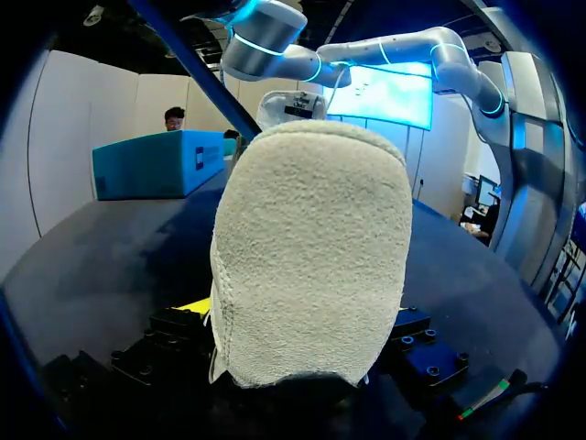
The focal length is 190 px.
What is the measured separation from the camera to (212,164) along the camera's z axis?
539 mm

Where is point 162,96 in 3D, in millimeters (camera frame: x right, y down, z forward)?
(-1663, -1649, 1670)

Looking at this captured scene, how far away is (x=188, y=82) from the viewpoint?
6.310ft

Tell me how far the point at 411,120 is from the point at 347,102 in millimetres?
623

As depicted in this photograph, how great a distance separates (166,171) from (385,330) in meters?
0.423

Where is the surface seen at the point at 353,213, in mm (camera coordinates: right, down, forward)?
(16, -3, 48)

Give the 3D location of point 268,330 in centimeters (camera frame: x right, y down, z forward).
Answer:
(-0.6, 3.0, 4.9)

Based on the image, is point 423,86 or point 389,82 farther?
point 389,82

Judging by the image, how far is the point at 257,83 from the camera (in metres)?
1.900

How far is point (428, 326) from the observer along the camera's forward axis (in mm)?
60

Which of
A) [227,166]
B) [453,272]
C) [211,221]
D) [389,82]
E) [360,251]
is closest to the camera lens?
[360,251]

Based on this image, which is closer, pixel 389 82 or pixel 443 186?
pixel 389 82

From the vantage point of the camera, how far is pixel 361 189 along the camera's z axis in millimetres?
47

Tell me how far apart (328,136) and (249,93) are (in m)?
2.555

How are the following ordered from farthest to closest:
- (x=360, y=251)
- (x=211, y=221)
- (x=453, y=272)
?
(x=211, y=221) > (x=453, y=272) > (x=360, y=251)

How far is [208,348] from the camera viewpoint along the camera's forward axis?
0.206ft

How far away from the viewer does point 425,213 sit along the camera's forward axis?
0.411m

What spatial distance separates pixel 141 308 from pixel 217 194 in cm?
31.1

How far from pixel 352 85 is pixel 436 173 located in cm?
162.6

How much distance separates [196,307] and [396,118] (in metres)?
1.813

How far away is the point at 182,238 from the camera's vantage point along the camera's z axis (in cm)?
21.8

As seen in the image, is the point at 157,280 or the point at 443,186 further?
the point at 443,186

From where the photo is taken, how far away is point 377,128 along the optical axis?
1.850 meters
